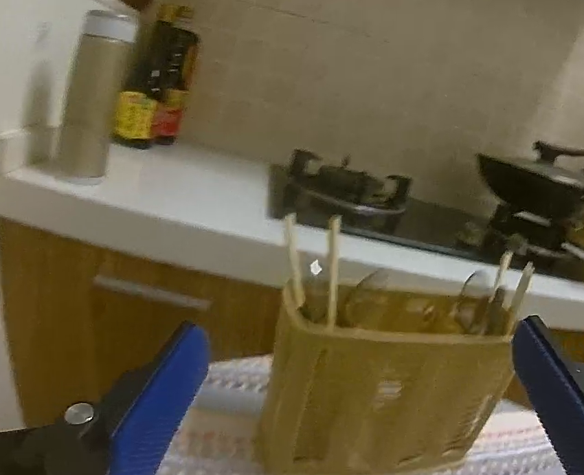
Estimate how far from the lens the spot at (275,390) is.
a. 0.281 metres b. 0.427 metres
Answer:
a. 0.281 metres
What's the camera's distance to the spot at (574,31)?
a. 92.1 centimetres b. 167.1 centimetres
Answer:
a. 92.1 centimetres
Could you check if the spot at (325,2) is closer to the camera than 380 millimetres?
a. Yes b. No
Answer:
b. No
